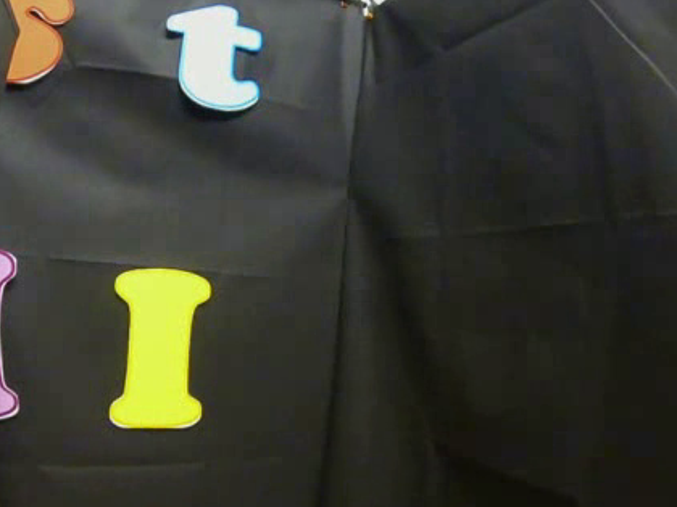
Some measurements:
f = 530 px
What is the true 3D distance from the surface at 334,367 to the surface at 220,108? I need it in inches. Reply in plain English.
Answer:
It comes to 20.7 inches.
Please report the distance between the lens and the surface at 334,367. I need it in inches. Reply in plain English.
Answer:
33.5 inches, roughly.
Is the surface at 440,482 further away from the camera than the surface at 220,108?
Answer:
no
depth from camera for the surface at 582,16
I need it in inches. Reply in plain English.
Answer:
It's 20.8 inches away.
